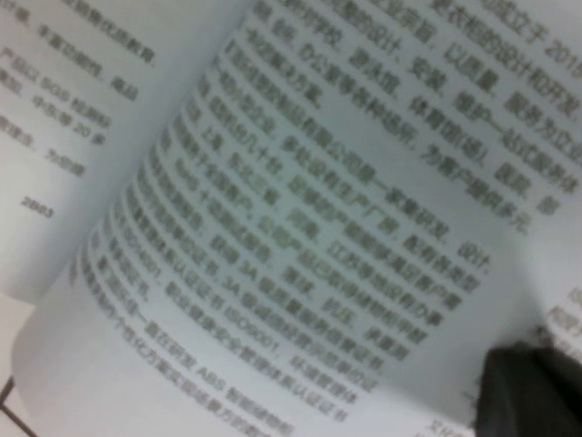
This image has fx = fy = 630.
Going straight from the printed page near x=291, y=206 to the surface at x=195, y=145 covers 2.5 cm.
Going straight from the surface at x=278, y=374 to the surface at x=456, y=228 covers 4.4 cm.
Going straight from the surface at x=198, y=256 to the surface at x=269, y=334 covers 2.1 cm.
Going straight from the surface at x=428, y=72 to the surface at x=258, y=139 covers 3.3 cm.
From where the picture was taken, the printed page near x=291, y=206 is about 11.7 cm away.
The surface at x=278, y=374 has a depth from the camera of 12.2 cm.
